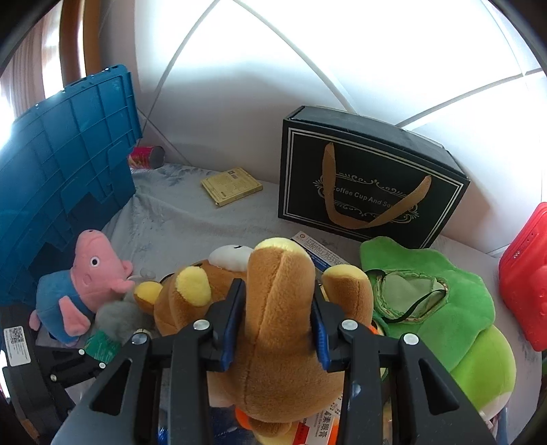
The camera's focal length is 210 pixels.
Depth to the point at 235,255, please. Seen from the camera, the point at 235,255 lies at a depth of 15.3 cm.
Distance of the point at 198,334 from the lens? In camera coordinates, the point at 198,334 has a depth of 6.7 cm.
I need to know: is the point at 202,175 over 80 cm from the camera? no
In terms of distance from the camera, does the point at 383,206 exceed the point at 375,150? yes
